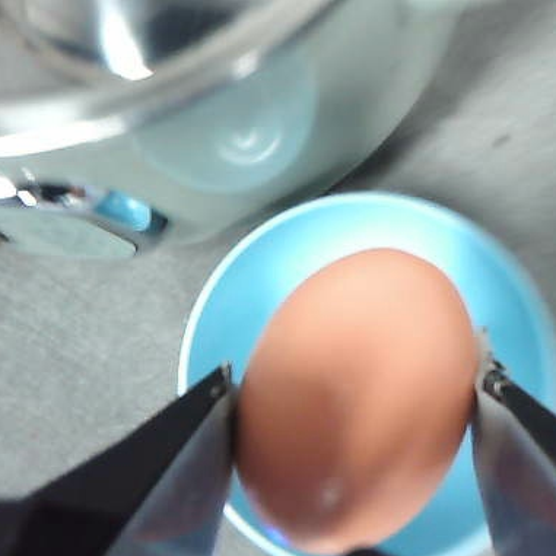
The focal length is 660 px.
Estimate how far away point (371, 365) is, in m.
0.11
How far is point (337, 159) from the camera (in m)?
0.23
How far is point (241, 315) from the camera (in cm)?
23.6
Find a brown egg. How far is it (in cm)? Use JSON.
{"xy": [358, 387], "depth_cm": 10.8}
